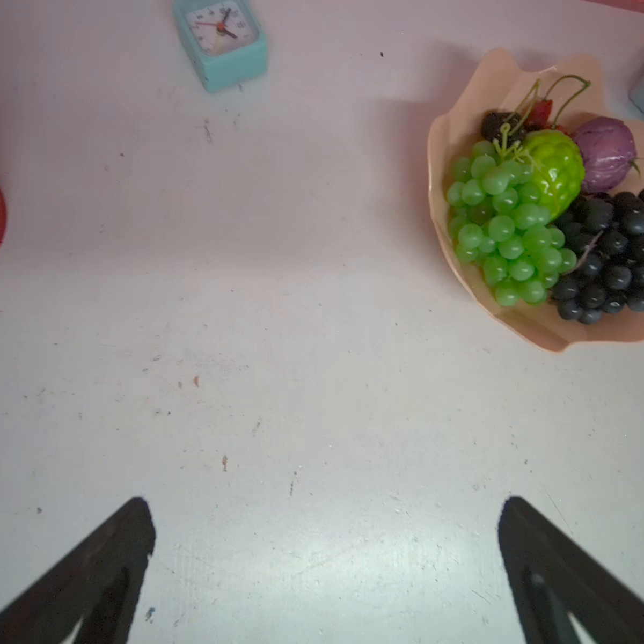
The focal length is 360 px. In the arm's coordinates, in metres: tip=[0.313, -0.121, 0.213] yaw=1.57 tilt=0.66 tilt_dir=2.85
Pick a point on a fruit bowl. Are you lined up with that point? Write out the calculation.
Fruit bowl: pixel (499, 86)
Where the gripper would land, going straight down: (263, 428)
Offset right in the image ≈ 0.196 m
Offset up in the image ≈ 0.275 m
Image right, in the arm's axes = (cos(yaw), sin(yaw)) = (cos(1.57), sin(1.57)) = (0.001, 1.000)
Image up, in the arm's axes = (-sin(yaw), cos(yaw)) = (-1.000, 0.001)
Move = offset right * image right + offset up * image up = 0.196 * (0.001, 1.000) + 0.275 * (-1.000, 0.001) = (-0.275, 0.196) m
New position = tip + move = (0.313, -0.121) + (-0.275, 0.196) = (0.038, 0.075) m
Length of the move = sqrt((-0.275)^2 + 0.196^2) = 0.338 m
Lined up (within 0.02 m)? 0.338 >= 0.02, so no
